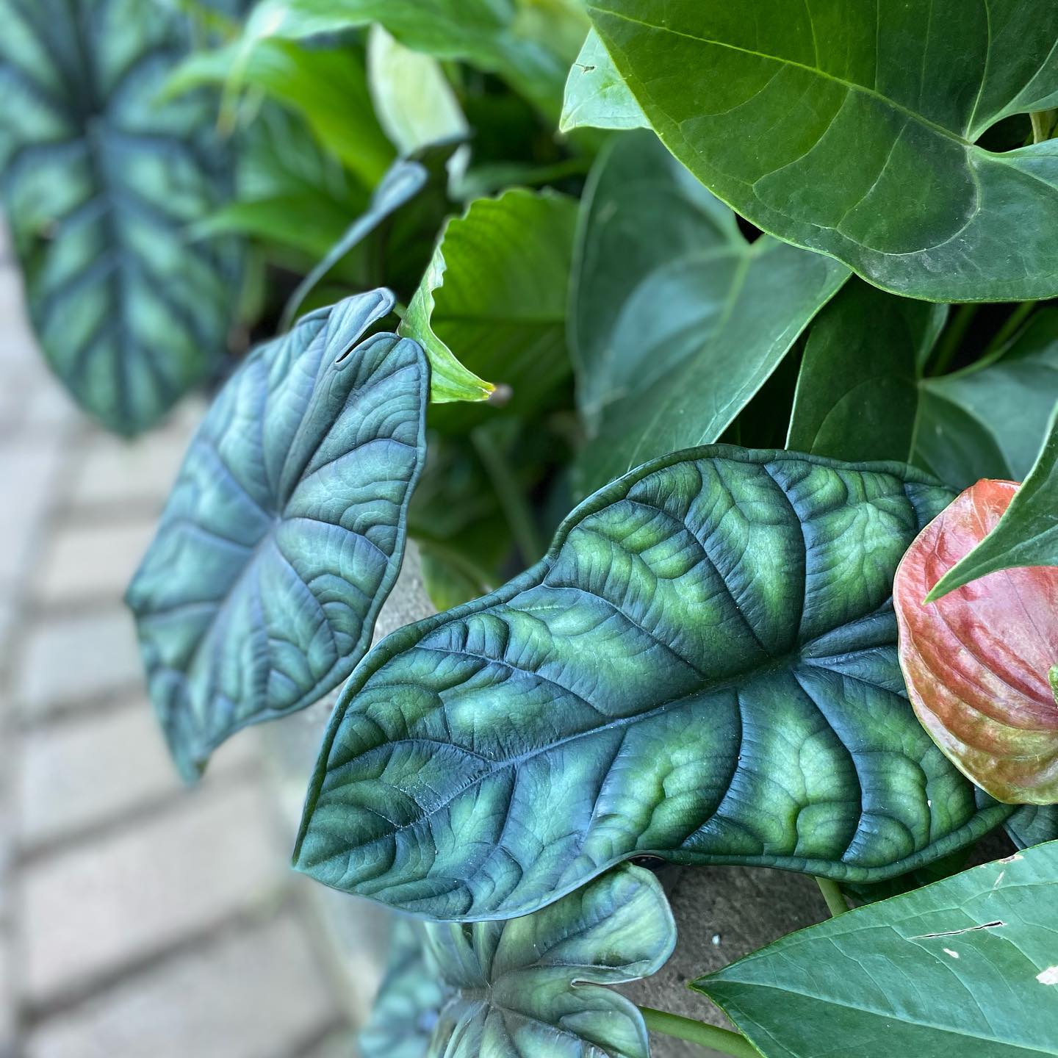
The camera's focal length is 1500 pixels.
Query: Where along the depth axis is the paving stone located at (146,889), counting from the camera?
1) 1.610 metres
2) 0.523 metres
3) 0.298 metres
4) 0.918 metres
Result: 4
Query: Let me know the depth of the point at (753,736).
1) 0.402 metres
2) 0.609 metres
3) 0.924 metres
4) 0.265 metres
Result: 1
Query: In three-dimensional space, how far apart are the paving stone located at (146,889) and the point at (753,736)?
1) 1.189 metres
2) 4.424 metres
3) 2.293 metres
4) 0.616 metres
Result: 4
Query: How far away does the point at (247,292) sit from the point where this was shot?
1) 0.802 metres
2) 1.131 metres
Result: 1
